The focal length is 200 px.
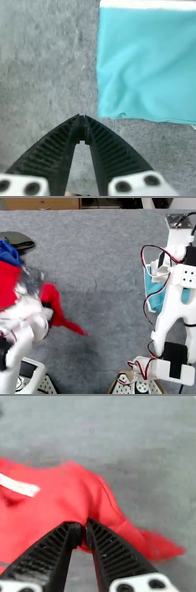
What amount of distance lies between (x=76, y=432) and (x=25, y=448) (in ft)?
0.292

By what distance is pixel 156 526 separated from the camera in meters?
0.271

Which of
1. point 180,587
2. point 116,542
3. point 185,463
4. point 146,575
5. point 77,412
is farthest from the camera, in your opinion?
point 77,412

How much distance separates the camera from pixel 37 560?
8.8cm

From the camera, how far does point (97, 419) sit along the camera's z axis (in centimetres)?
32.2

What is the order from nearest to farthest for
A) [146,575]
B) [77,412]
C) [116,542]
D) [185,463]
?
[146,575], [116,542], [185,463], [77,412]

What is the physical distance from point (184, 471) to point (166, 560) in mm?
125

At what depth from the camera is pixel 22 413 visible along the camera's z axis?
1.119ft

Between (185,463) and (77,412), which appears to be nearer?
(185,463)

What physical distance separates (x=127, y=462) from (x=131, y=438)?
41mm

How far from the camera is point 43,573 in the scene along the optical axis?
82mm

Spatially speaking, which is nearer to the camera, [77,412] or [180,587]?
[180,587]

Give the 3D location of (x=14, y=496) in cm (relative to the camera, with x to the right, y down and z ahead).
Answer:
(-9.5, 0.3, 22.5)

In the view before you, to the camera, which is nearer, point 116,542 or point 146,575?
point 146,575

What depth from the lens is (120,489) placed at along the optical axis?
0.943ft

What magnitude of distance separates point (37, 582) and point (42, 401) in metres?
0.336

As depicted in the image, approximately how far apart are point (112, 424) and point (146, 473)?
0.098m

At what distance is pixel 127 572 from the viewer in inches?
3.29

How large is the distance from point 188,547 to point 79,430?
0.231 m

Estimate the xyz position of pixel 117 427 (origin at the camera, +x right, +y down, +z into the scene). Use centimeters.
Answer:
(3.1, -10.5, 31.5)

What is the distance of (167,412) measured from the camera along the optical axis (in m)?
0.317

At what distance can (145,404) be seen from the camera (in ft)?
1.062

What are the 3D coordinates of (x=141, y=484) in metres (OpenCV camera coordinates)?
(0.061, -0.014, 0.287)
